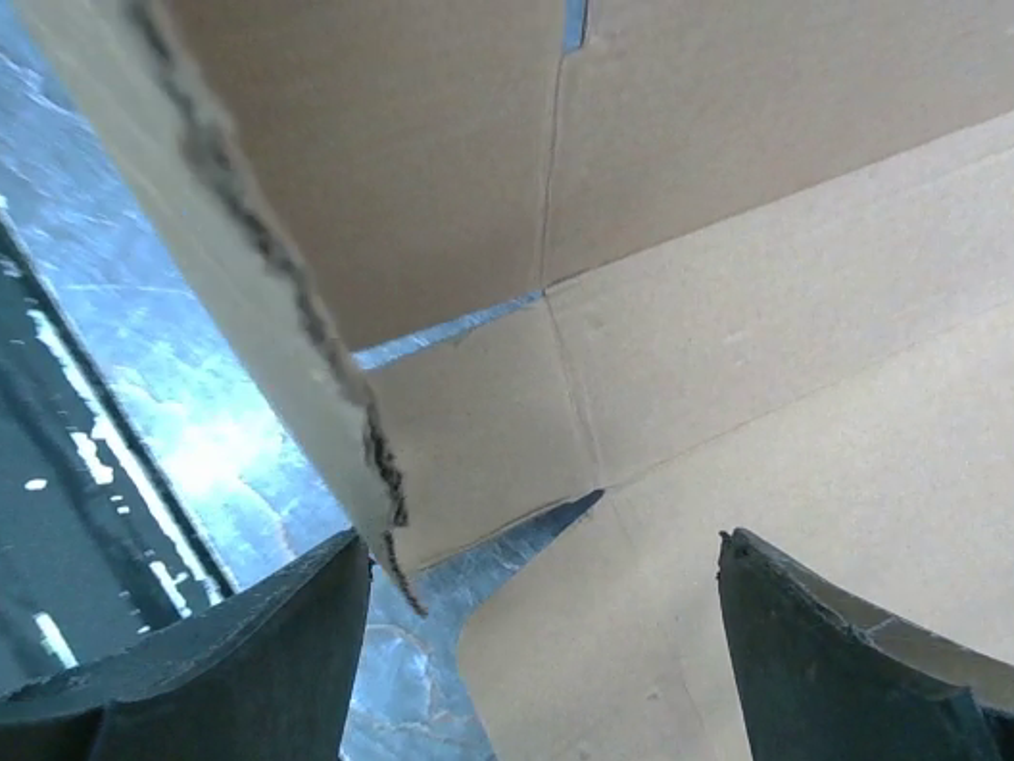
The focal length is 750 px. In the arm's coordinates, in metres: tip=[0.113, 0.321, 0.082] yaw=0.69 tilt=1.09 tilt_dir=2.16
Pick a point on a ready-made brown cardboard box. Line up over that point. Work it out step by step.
Ready-made brown cardboard box: pixel (970, 404)
Where the gripper would land: (500, 568)
Offset right in the picture ≈ 0.151 m
Offset up in the picture ≈ 0.052 m
Picture right, in the arm's axes = (cos(yaw), sin(yaw)) = (cos(0.69), sin(0.69)) = (0.771, 0.637)
Picture up, in the arm's axes = (-sin(yaw), cos(yaw)) = (-0.637, 0.771)
Move = offset right · picture right + offset up · picture up = 0.151 · (0.771, 0.637) + 0.052 · (-0.637, 0.771) = (0.083, 0.136) m
Goal = tip + move = (0.113, 0.321) + (0.083, 0.136) = (0.196, 0.457) m
Length of the move = √(0.083² + 0.136²) = 0.159 m
Lined up to begin with (within 0.02 m)? 0.159 ≥ 0.02, so no
